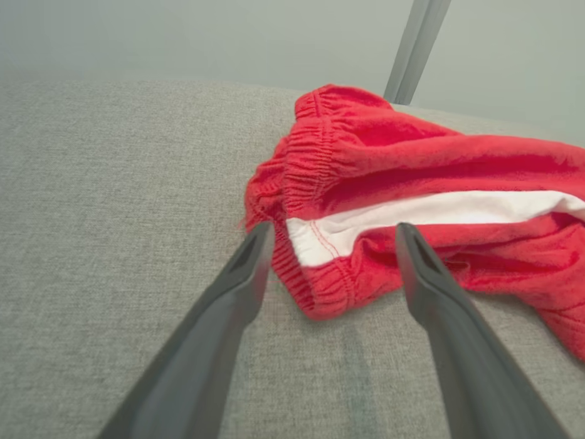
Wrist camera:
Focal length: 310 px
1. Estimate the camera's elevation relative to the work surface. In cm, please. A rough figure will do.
13
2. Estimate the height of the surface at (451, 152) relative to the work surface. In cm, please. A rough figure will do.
6
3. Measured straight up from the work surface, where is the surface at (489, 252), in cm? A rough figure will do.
3
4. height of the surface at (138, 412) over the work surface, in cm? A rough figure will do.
7
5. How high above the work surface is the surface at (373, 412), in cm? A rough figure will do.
0
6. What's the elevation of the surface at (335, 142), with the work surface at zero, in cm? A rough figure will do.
7
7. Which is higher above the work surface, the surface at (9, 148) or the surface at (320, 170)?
surface at (320, 170)
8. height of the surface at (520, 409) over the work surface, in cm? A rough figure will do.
8
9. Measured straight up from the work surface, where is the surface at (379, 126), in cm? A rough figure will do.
6
